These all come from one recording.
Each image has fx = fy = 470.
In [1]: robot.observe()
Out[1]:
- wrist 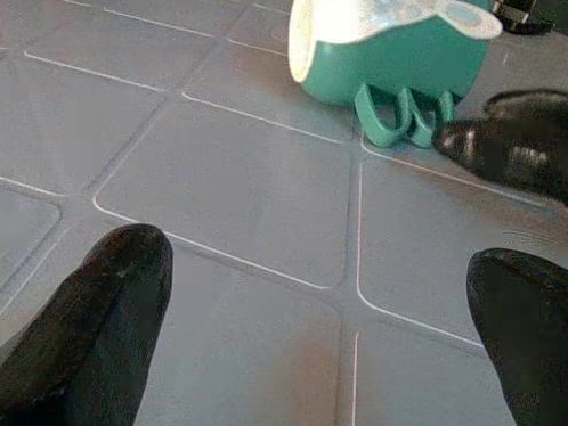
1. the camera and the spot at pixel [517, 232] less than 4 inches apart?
No.
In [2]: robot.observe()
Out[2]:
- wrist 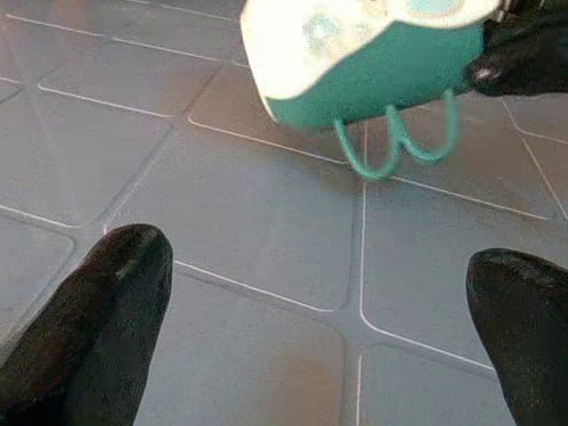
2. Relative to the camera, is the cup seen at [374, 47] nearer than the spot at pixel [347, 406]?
No.
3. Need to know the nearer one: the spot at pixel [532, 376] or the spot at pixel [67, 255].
spot at pixel [532, 376]
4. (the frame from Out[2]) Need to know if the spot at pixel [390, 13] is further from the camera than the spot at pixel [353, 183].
No.
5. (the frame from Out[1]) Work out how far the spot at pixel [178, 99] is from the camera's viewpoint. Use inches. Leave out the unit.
10.3
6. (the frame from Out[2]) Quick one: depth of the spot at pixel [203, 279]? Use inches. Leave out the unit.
6.9
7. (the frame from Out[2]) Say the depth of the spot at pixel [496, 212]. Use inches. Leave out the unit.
9.1
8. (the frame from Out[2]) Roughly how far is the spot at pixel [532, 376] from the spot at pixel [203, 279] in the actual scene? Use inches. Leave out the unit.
4.8
